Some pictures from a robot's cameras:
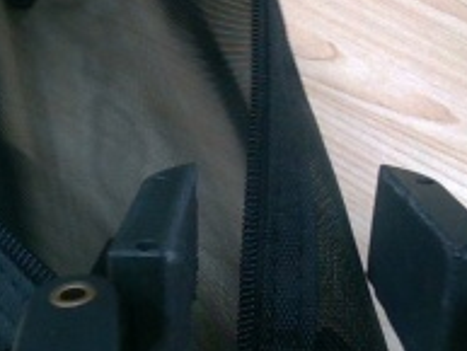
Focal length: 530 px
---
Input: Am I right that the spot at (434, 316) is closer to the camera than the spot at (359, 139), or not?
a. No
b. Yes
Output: b
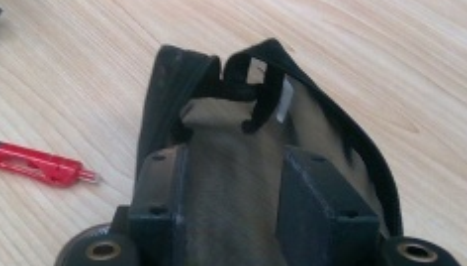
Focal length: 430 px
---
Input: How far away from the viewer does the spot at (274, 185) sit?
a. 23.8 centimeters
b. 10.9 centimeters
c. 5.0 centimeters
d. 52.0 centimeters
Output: a
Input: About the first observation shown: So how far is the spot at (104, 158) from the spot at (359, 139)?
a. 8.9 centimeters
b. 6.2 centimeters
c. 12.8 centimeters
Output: a
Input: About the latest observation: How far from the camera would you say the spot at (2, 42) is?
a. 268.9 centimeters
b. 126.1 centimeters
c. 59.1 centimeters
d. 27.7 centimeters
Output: d
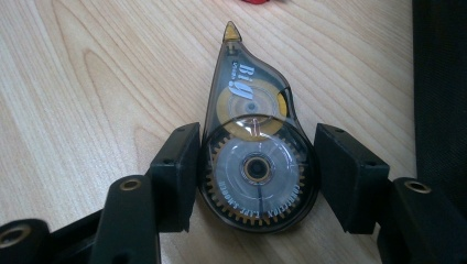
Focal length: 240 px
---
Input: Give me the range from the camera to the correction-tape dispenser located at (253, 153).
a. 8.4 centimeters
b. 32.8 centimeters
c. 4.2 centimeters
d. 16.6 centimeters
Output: a
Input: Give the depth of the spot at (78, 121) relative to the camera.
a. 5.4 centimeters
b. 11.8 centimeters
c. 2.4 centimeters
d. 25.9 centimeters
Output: b
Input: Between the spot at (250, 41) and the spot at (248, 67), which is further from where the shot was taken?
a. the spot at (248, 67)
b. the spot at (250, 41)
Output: b
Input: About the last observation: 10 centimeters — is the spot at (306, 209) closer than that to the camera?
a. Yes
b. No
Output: a
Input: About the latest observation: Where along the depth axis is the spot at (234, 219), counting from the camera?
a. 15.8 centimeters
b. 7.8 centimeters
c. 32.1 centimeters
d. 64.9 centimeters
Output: b
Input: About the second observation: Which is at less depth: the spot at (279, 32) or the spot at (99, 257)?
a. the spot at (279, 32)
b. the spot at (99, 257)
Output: b
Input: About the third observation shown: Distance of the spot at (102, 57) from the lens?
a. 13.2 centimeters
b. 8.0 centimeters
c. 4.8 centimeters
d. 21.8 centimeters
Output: a
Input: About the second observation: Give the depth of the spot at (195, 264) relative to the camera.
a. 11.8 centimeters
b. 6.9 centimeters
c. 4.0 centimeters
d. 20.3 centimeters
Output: d
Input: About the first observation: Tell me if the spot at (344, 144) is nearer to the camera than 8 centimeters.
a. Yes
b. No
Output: b
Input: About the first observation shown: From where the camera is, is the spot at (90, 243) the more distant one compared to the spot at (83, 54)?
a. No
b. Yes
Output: a
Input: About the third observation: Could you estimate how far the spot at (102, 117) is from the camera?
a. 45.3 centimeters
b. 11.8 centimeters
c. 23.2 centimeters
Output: b
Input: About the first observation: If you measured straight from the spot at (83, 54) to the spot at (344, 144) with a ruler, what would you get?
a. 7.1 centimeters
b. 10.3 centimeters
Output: b
